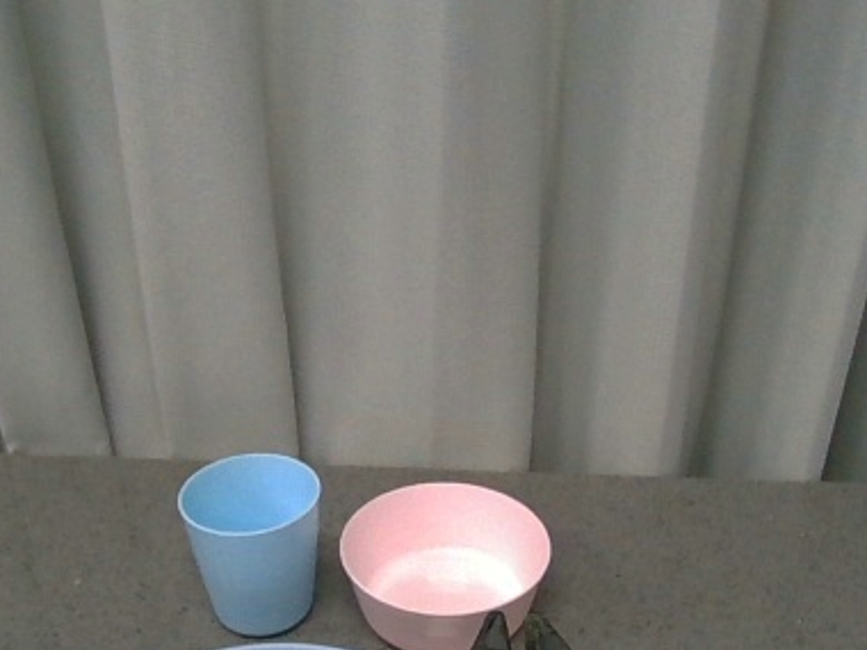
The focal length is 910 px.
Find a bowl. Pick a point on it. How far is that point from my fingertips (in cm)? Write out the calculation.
Where the fingertips would meet: at (488, 634), depth ≈ 10.0 cm
Bowl: at (439, 555), depth ≈ 57.3 cm
Ahead = object depth - fingertip depth = 57.3 - 10.0 = 47.3 cm
Right of the fingertips ≈ 0.6 cm
Down from the fingertips ≈ 5.6 cm
Distance = √(ahead² + right² + down²) = √(47.3² + 0.6² + 5.6²) = 47.6 cm
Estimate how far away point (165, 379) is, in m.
0.647
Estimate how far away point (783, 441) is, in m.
0.660
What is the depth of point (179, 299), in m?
0.607
